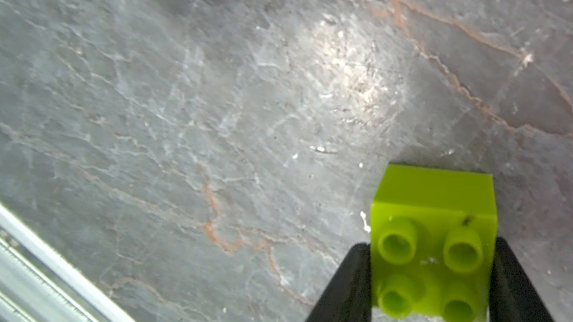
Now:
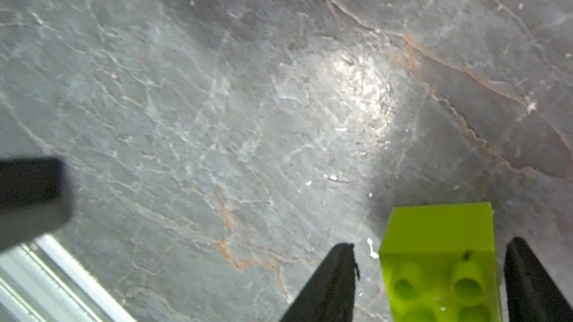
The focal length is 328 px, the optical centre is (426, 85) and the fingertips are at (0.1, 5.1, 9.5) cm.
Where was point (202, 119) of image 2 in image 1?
[178, 94]
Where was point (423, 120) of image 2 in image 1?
[412, 81]
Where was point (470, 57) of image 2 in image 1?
[460, 7]
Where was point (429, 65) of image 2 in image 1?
[417, 19]
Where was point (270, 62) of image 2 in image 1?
[245, 26]
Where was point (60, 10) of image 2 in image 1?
out of view
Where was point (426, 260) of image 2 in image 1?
[421, 219]
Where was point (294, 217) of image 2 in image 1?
[282, 193]
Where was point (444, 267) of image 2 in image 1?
[439, 230]
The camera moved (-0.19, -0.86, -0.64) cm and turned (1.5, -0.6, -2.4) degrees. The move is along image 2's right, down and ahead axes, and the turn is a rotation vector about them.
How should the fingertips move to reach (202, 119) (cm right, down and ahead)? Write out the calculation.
Match in image 1: (178, 94)
Lens distortion: small
Without the rotation = (178, 94) rotated by (-1.5, 0.6, 2.4) degrees = (183, 92)
Parallax in y = 92 - 119 = -27 px
Pixels from centre = 92 - 85 = 7 px
Depth = (focal length × move down - pixels from centre × move ahead) / parallax = (328 × (-0.86) - 7 × (-0.64)) / (-27) = (-282.08 - (-4.48)) / (-27) = -277.6 / (-27) = 10.3 cm
Right of the camera = (x - centre x) × depth / focal length = (202 - 426) × 10.3 / 328 = -7.0 cm
Down from the camera = (y - centre y) × depth / focal length = (119 - 85) × 10.3 / 328 = 1.1 cm
From the fingertips = (right, down, depth) - fingertips = (-7.0, 1.1, 10.3) - (0.1, 5.1, 9.5) = (-7.1, -4.0, 0.8) cm
If I closed now, would that point be between the fingertips? no
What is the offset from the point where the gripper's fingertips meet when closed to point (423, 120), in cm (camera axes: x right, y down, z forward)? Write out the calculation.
Match in image 1: (412, 81)
Lens distortion: small
Without the rotation = (412, 81) rotated by (-1.5, 0.6, 2.4) degrees = (415, 89)
Parallax in y = 89 - 120 = -31 px
Pixels from centre = 89 - 85 = 4 px
Depth = (focal length × move down - pixels from centre × move ahead) / parallax = (328 × (-0.86) - 4 × (-0.64)) / (-31) = (-282.08 - (-2.56)) / (-31) = -279.52 / (-31) = 9.0 cm
Right of the camera = (x - centre x) × depth / focal length = (423 - 426) × 9.0 / 328 = -0.1 cm
Down from the camera = (y - centre y) × depth / focal length = (120 - 85) × 9.0 / 328 = 1.0 cm
From the fingertips = (right, down, depth) - fingertips = (-0.1, 1.0, 9.0) - (0.1, 5.1, 9.5) = (-0.2, -4.1, -0.5) cm
If I closed now, would that point be between the fingertips? no
